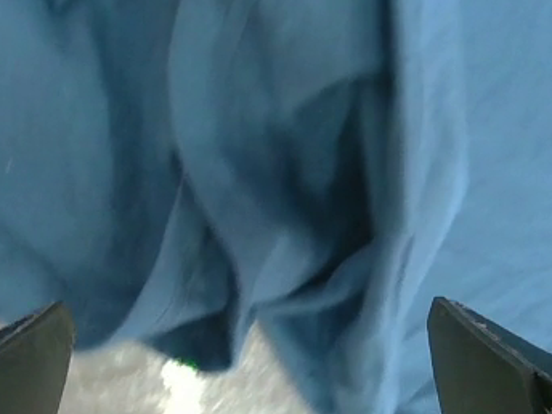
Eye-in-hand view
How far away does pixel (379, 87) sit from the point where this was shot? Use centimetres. 15.7 cm
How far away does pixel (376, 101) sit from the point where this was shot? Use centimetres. 15.9 cm
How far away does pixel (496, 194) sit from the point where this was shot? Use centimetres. 26.0 cm
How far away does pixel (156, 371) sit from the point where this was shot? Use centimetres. 21.2 cm
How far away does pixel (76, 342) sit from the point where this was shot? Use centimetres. 19.0 cm
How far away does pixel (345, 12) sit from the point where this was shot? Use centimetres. 14.9 cm
